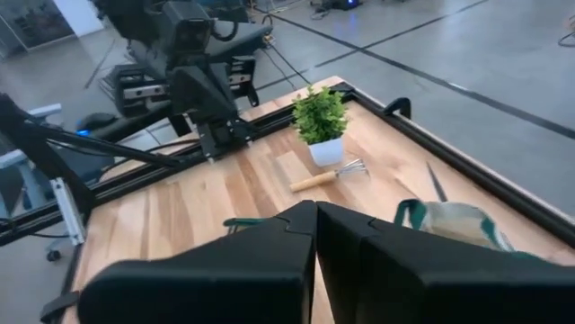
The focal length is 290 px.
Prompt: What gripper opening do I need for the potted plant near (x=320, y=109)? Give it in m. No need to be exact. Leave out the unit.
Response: 0.10

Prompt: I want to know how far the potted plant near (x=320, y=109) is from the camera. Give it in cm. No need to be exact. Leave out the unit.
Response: 54

